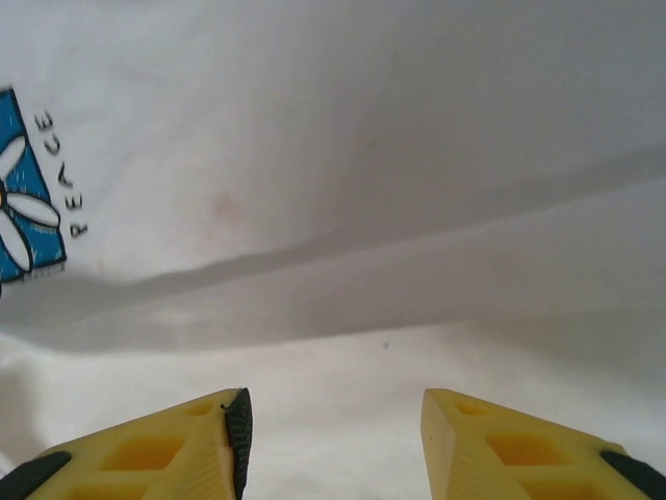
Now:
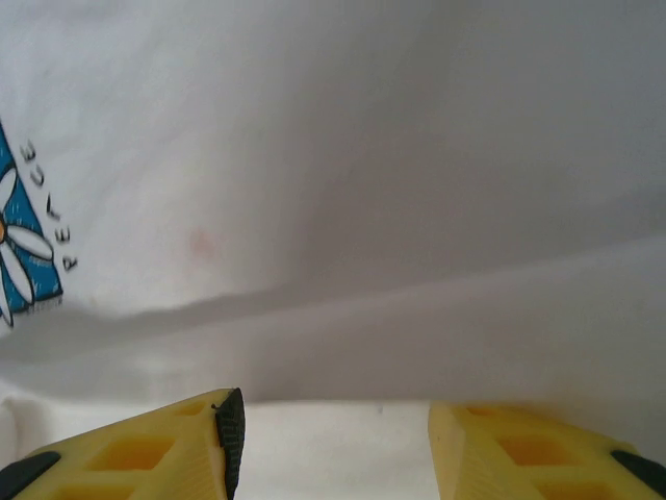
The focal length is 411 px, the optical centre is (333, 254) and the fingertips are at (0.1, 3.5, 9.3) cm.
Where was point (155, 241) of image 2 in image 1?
[177, 206]
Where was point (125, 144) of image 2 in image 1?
[154, 117]
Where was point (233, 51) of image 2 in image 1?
[271, 40]
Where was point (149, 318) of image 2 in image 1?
[164, 279]
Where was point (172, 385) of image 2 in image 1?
[186, 338]
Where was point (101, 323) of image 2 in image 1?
[109, 286]
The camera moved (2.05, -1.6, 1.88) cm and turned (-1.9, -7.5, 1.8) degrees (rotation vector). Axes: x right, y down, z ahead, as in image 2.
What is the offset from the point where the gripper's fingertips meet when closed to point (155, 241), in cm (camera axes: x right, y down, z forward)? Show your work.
In image 1: (177, 206)
Lens distortion: small
Corrected for the turn = (177, 206) rotated by (1.9, 7.5, -1.8) degrees = (234, 198)
Disparity in x = 234 - 155 = 79 px
Pixels from centre = 234 - 333 = -99 px
Depth = (focal length * move right - pixels from centre * move ahead) / disparity = (411 * 2.05 - (-99) * 1.88) / 79 = (842.55 - (-186.12)) / 79 = 1028.67 / 79 = 13.0 cm
Right of the camera = (x - centre x) * depth / focal length = (155 - 333) * 13.0 / 411 = -5.6 cm
Down from the camera = (y - centre y) * depth / focal length = (241 - 254) * 13.0 / 411 = -0.4 cm
From the fingertips = (right, down, depth) - fingertips = (-5.6, -0.4, 13.0) - (0.1, 3.5, 9.3) = (-5.7, -3.9, 3.7) cm
Is that point where the fingertips would close? no
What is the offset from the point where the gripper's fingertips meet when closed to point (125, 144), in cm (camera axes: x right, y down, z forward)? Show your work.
In image 1: (154, 117)
Lens distortion: small
Corrected for the turn = (154, 117) rotated by (1.9, 7.5, -1.8) degrees = (209, 113)
Disparity in x = 209 - 125 = 84 px
Pixels from centre = 209 - 333 = -124 px
Depth = (focal length * move right - pixels from centre * move ahead) / disparity = (411 * 2.05 - (-124) * 1.88) / 84 = (842.55 - (-233.12)) / 84 = 1075.67 / 84 = 12.8 cm
Right of the camera = (x - centre x) * depth / focal length = (125 - 333) * 12.8 / 411 = -6.5 cm
Down from the camera = (y - centre y) * depth / focal length = (144 - 254) * 12.8 / 411 = -3.4 cm
From the fingertips = (right, down, depth) - fingertips = (-6.5, -3.4, 12.8) - (0.1, 3.5, 9.3) = (-6.6, -6.9, 3.5) cm
Is that point where the fingertips would close? no
